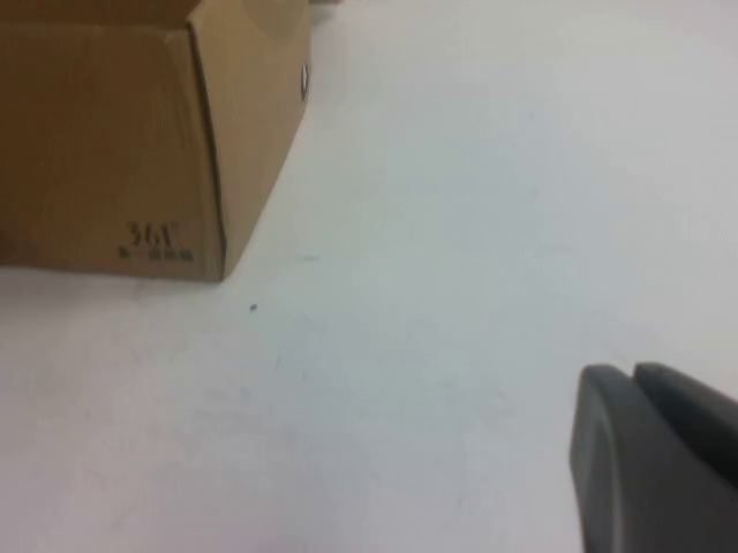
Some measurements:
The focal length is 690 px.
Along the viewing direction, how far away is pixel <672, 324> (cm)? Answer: 32.2 cm.
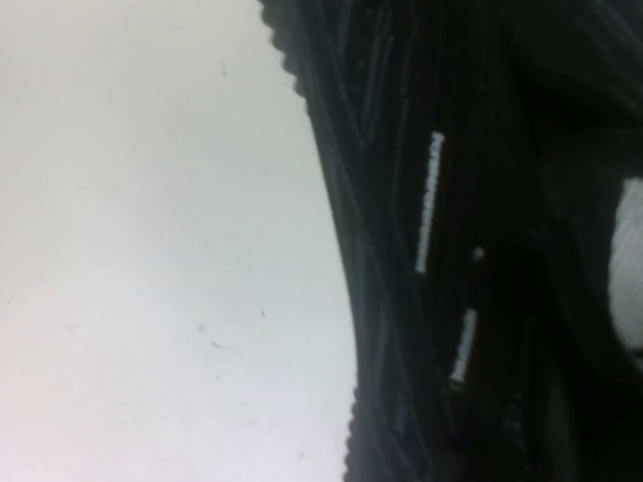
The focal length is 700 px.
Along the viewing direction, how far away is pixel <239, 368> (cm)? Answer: 35.2 cm.
